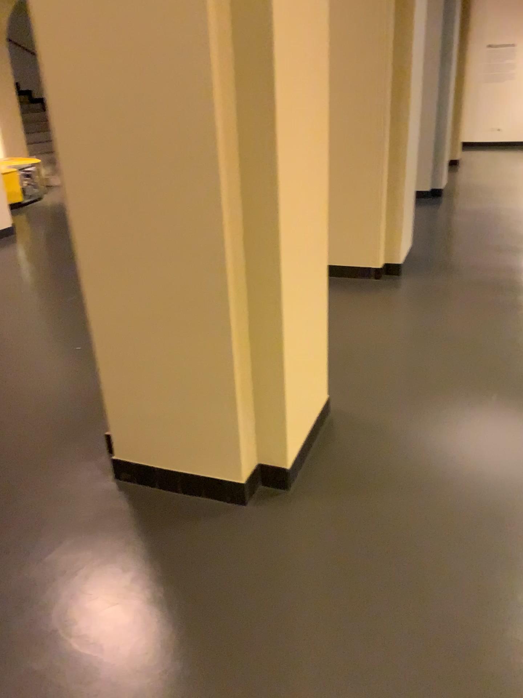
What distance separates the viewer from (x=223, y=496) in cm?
210

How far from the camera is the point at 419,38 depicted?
12.5ft

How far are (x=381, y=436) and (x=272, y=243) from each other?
1.08 meters

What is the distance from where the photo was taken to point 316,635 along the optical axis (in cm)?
157

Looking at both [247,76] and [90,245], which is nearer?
[247,76]

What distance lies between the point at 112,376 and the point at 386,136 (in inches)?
112

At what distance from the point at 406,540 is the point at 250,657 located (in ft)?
2.09

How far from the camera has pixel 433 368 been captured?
2.97m

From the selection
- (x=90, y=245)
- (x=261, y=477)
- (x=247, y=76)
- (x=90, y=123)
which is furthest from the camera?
(x=261, y=477)

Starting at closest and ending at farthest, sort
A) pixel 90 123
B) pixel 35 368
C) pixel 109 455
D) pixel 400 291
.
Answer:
pixel 90 123
pixel 109 455
pixel 35 368
pixel 400 291

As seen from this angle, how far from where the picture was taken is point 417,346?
10.6 ft

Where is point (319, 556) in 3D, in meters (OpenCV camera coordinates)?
(0.18, 0.68, 1.83)

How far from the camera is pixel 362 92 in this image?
388 cm

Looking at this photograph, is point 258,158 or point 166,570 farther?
point 166,570

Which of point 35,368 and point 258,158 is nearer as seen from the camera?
point 258,158

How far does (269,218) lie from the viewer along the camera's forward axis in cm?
173

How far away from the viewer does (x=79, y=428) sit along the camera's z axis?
2.61m

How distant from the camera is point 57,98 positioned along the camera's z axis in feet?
5.84

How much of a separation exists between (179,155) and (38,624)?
55.0 inches

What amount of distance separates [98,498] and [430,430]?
1372 millimetres

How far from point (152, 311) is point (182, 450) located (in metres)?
0.53

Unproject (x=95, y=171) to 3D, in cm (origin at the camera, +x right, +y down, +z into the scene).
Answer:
(-51, -53, 178)

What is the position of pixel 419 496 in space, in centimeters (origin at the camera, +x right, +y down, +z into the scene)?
(57, 55, 206)
